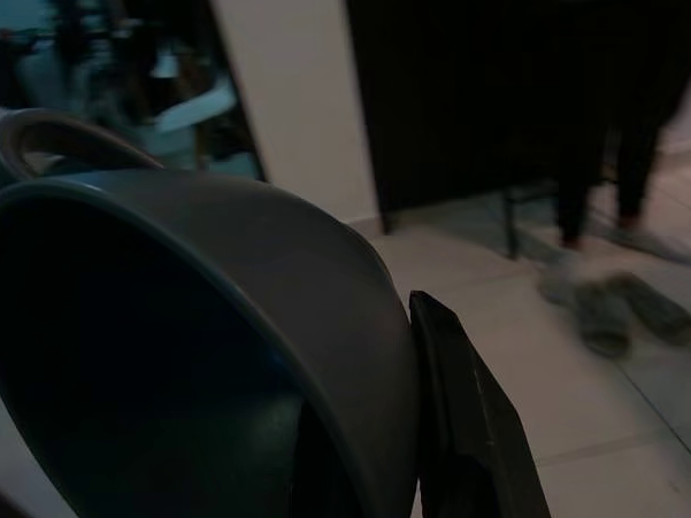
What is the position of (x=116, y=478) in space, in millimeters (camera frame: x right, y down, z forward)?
(-51, 48, 102)

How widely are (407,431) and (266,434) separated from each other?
0.064 m

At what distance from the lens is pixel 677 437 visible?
2.828 feet

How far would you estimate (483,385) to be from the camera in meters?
0.076

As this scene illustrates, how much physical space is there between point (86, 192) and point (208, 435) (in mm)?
77

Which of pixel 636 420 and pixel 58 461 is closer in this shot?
pixel 58 461

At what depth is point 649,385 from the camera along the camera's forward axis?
922mm

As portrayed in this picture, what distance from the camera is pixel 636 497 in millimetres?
799

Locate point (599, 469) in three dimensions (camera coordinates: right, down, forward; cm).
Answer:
(45.3, 37.5, 84.0)

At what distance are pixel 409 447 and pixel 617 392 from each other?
102.8cm

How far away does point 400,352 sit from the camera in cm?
7.1

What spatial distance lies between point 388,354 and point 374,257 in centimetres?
2.6

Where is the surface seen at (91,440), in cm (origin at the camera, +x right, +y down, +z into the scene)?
(-5.6, 4.0, 10.2)

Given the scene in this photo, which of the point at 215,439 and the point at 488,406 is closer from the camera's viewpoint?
the point at 488,406

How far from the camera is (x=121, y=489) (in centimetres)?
10.2

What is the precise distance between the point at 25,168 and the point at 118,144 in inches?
1.03

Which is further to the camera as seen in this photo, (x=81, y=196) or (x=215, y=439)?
(x=215, y=439)

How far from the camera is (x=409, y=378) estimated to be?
0.071 metres

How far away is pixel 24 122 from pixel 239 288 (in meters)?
0.060

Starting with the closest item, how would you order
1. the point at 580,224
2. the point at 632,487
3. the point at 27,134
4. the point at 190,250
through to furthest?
1. the point at 190,250
2. the point at 27,134
3. the point at 632,487
4. the point at 580,224

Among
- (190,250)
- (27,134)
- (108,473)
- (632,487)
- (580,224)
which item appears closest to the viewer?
(190,250)

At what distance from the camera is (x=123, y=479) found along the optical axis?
0.337 feet

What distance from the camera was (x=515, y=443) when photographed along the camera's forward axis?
2.72 inches
